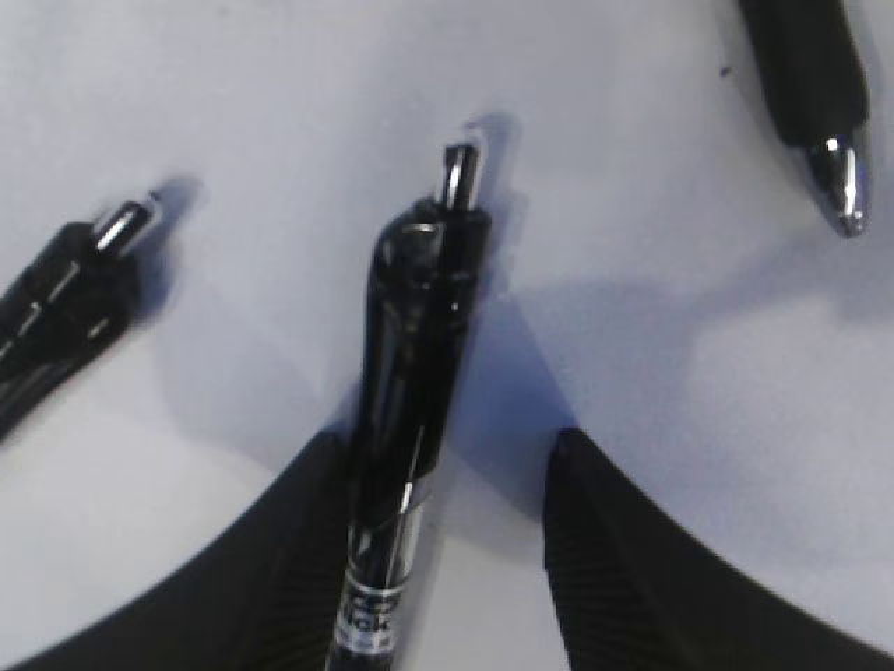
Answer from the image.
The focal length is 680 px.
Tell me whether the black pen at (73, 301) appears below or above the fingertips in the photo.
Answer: In the photo, the black pen at (73, 301) is above the fingertips.
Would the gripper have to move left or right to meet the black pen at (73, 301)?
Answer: Left, I think.
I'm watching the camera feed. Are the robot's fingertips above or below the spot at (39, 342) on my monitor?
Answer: The robot's fingertips appear below the spot at (39, 342) in the picture.
